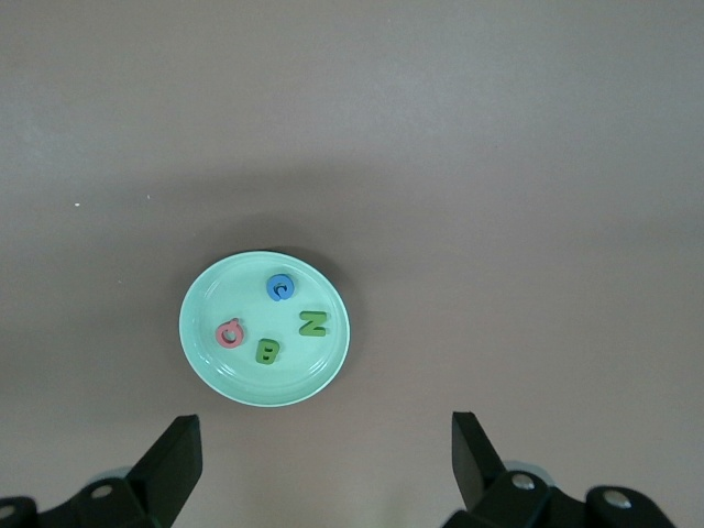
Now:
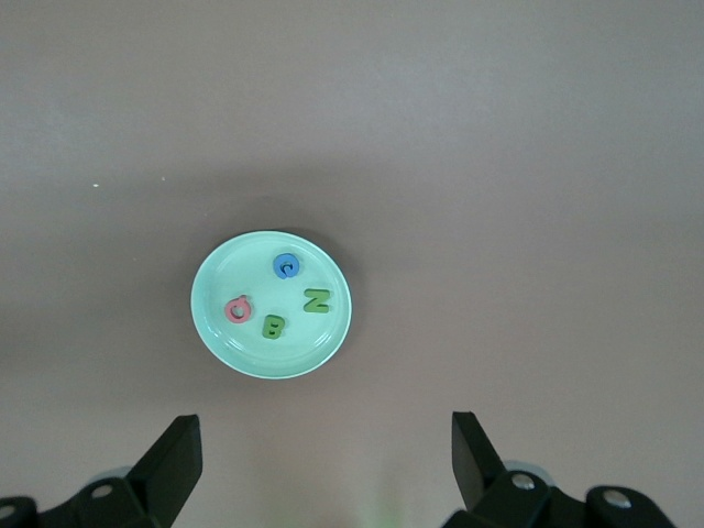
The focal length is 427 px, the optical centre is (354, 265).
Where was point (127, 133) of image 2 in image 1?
[109, 149]
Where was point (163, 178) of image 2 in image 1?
[148, 196]
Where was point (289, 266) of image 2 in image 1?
[283, 288]
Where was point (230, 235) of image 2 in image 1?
[219, 256]
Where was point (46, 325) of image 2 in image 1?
[27, 351]
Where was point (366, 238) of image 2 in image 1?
[365, 256]
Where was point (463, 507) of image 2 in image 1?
on the gripper
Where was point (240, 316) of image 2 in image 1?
[232, 340]
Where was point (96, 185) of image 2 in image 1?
[77, 204]
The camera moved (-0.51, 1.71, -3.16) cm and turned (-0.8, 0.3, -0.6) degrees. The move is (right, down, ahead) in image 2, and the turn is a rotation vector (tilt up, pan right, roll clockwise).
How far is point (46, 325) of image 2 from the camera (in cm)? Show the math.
Match in image 1: (27, 351)
Lens distortion: small
Without the rotation = (27, 351) rotated by (0.8, -0.3, 0.6) degrees = (23, 342)
Shift in x = 23 − 46 = -23 px
Pixels from centre = 23 − 354 = -331 px
Depth = (focal length × move right − pixels from centre × move ahead) / shift = (427 × (-0.51) − (-331) × (-3.16)) / (-23) = (-217.77 − 1045.96) / (-23) = -1263.73 / (-23) = 54.9 cm
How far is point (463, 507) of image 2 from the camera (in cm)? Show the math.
Match in image 1: it moves with the camera, so can't triangulate
Estimated depth ≈ 65.9 cm
